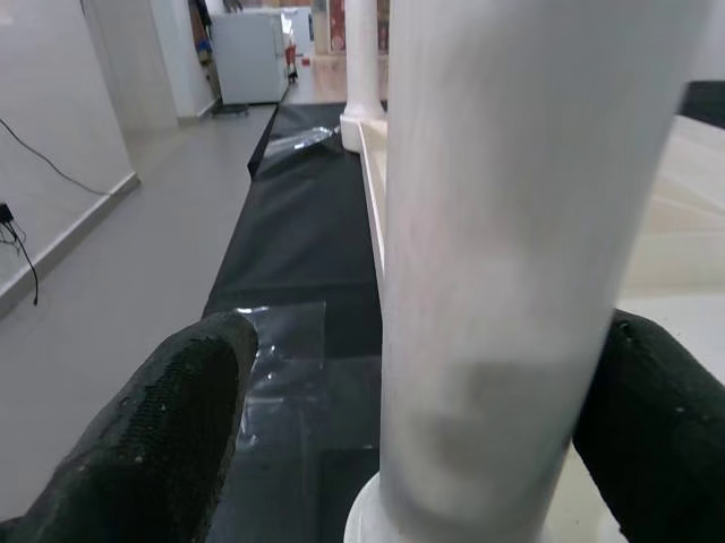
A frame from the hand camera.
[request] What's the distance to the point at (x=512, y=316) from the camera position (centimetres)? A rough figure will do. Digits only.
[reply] 6
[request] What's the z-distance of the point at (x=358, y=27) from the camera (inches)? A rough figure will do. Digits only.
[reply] 19
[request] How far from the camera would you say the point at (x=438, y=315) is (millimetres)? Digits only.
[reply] 69
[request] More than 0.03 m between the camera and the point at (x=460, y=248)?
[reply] yes
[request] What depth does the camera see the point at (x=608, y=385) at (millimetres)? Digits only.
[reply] 73
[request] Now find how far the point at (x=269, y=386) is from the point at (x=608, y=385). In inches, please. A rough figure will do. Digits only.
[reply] 7
